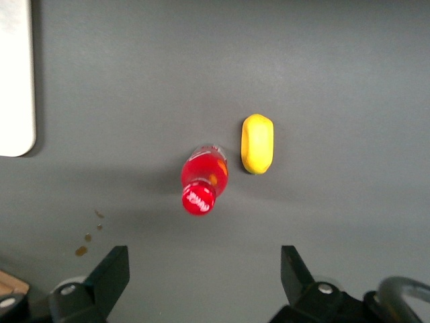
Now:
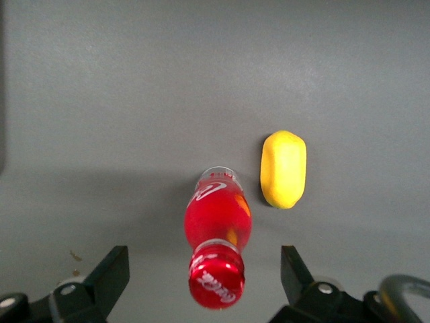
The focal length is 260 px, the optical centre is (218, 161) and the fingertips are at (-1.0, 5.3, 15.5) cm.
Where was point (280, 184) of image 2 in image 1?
[253, 154]
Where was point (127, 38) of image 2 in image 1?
[137, 43]
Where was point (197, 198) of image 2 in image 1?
[190, 159]
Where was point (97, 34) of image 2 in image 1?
[113, 40]
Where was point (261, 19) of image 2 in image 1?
[240, 27]
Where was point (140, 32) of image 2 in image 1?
[146, 39]
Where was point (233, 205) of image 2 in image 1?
[214, 164]
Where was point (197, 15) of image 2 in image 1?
[190, 24]
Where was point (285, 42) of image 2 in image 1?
[259, 45]
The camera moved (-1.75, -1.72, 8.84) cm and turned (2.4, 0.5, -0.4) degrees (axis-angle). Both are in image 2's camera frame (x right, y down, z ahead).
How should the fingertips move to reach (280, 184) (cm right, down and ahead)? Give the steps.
In image 1: (253, 154)
Lens distortion: small
With the camera's turn undone = (253, 154) rotated by (-2.4, -0.5, 0.4) degrees = (251, 165)
Disparity in x = 251 - 280 = -29 px
Pixels from centre = 251 - 218 = 33 px
Depth = (focal length × move right - pixels from centre × move ahead) / disparity = (260 × (-1.75) - 33 × 8.84) / (-29) = (-455 - 291.72) / (-29) = -746.72 / (-29) = 25.7 cm
Right of the camera = (x - centre x) × depth / focal length = (280 - 218) × 25.7 / 260 = 6.1 cm
Down from the camera = (y - centre y) × depth / focal length = (184 - 161) × 25.7 / 260 = 2.3 cm
Offset = (right, down, depth) - fingertips = (6.1, 2.3, 25.7) - (-1.0, 5.3, 15.5) = (7.1, -3.0, 10.2) cm
Between the fingers? no
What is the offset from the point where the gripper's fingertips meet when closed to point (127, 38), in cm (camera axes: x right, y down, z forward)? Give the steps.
In image 1: (137, 43)
Lens distortion: small
With the camera's turn undone = (137, 43) rotated by (-2.4, -0.5, 0.4) degrees = (137, 55)
Disparity in y = 55 - 38 = 17 px
Pixels from centre = 55 - 161 = -106 px
Depth = (focal length × move down - pixels from centre × move ahead) / disparity = (260 × (-1.72) - (-106) × 8.84) / 17 = (-447.2 - (-937.04)) / 17 = 489.84 / 17 = 28.8 cm
Right of the camera ≈ -10.1 cm
Down from the camera ≈ -13.8 cm
Offset = (right, down, depth) - fingertips = (-10.1, -13.8, 28.8) - (-1.0, 5.3, 15.5) = (-9.1, -19.1, 13.3) cm
Between the fingers? no
